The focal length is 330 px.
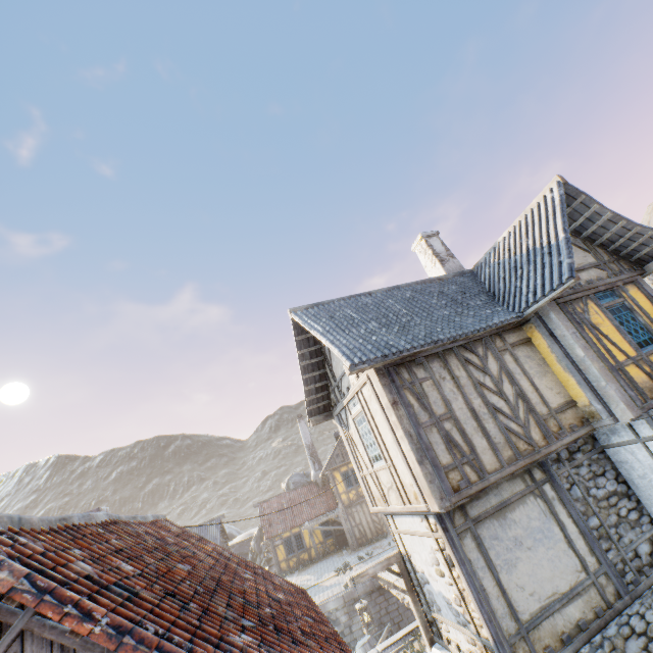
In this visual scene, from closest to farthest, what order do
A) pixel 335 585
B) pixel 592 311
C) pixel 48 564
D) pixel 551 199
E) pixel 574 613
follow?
pixel 48 564
pixel 574 613
pixel 592 311
pixel 551 199
pixel 335 585

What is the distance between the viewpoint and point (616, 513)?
24.2ft

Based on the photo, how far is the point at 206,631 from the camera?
9.73 ft

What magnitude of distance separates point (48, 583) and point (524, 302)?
30.9ft

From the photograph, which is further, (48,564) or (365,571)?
(365,571)

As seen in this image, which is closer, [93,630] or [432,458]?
[93,630]

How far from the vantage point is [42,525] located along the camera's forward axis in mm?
3557

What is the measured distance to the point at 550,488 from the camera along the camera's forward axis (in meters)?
7.36

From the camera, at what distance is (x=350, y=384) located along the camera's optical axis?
905cm

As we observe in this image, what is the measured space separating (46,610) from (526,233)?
38.3ft

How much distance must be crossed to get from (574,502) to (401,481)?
3.92 meters

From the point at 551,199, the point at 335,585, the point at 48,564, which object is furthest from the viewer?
the point at 335,585

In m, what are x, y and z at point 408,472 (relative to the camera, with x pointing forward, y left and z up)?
(6.82, -1.71, -3.06)

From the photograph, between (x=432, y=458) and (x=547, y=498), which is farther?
(x=547, y=498)

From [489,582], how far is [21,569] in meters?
7.23

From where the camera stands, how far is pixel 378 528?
25.7 m

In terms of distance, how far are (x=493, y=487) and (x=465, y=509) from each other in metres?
0.88

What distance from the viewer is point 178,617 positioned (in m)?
2.97

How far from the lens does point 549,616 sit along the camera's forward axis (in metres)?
6.12

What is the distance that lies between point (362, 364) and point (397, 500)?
141 inches

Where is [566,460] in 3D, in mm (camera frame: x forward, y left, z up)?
(7773, -5721, -3194)

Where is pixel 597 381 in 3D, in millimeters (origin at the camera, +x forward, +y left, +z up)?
(7453, -6184, -1246)

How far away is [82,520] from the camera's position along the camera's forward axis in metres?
4.43
